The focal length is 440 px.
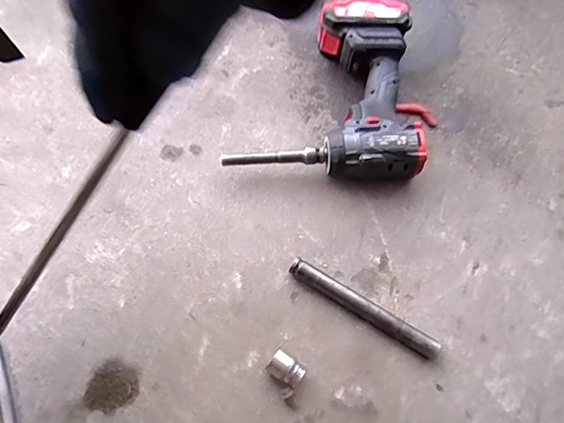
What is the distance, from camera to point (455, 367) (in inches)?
19.26

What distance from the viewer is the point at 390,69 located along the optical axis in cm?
56.8

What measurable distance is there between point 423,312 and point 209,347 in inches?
9.74

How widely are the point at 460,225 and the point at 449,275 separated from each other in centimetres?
6.5

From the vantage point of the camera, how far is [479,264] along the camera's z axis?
1.756ft

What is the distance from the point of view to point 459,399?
1.563ft

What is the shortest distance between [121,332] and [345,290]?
0.254 m

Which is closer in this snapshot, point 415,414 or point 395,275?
point 415,414

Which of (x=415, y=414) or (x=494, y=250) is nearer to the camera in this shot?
(x=415, y=414)

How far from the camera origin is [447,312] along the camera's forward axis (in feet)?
1.686

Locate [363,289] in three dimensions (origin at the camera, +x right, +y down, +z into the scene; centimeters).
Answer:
(9.6, 9.2, 51.8)

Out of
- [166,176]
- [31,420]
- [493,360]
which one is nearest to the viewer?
[31,420]

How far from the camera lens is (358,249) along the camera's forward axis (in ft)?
1.757

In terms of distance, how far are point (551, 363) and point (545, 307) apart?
63 mm

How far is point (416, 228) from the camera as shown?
1.796 feet

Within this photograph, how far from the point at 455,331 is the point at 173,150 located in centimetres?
40.8

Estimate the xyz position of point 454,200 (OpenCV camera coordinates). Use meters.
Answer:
(0.221, -0.015, 0.564)

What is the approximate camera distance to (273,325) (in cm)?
50.0

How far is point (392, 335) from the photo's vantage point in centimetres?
49.8

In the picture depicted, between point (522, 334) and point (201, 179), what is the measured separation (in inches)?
16.67

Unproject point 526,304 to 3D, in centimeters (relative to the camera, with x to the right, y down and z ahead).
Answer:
(28.8, 11.0, 51.7)

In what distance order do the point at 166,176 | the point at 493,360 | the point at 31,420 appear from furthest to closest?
the point at 166,176 > the point at 493,360 > the point at 31,420

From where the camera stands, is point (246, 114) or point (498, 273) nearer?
point (498, 273)
